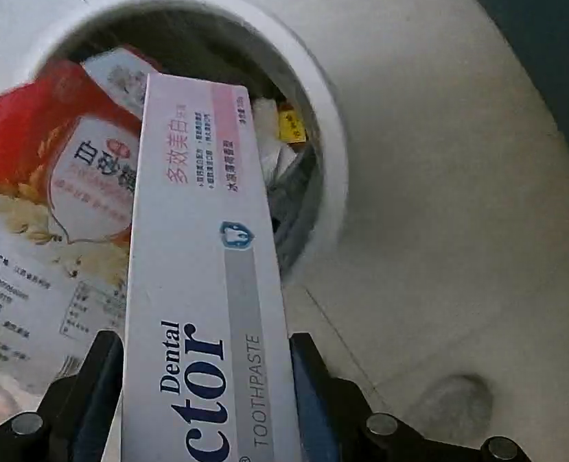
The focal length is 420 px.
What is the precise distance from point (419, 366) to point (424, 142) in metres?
0.277

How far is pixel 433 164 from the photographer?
0.453 m

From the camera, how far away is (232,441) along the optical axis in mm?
88

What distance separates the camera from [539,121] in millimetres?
415

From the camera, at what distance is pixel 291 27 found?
1.454 ft

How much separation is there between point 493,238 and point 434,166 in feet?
0.368

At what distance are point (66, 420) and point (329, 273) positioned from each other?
0.447 m

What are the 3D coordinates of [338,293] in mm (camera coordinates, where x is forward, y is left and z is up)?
(511, -67, -75)

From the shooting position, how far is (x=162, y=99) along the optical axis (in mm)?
162

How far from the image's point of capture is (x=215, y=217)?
0.131 meters

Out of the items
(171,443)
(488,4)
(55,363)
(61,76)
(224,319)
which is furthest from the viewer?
(488,4)

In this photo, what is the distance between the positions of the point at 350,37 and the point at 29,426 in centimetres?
46.6

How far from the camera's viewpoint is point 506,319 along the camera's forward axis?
0.477 meters

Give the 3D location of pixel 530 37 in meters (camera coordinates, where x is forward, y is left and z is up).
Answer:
(0.318, -0.240, 0.176)

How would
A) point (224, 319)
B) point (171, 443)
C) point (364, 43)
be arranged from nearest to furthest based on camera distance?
point (171, 443)
point (224, 319)
point (364, 43)

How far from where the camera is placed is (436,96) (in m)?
0.434

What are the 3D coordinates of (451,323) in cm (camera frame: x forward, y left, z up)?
(49.4, -21.2, -11.3)

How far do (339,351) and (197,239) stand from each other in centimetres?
44.3

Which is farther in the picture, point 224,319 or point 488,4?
point 488,4

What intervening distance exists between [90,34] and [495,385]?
0.597 m

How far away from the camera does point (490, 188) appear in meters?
0.446

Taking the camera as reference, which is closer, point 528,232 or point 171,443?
point 171,443

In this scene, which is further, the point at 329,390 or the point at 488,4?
the point at 488,4
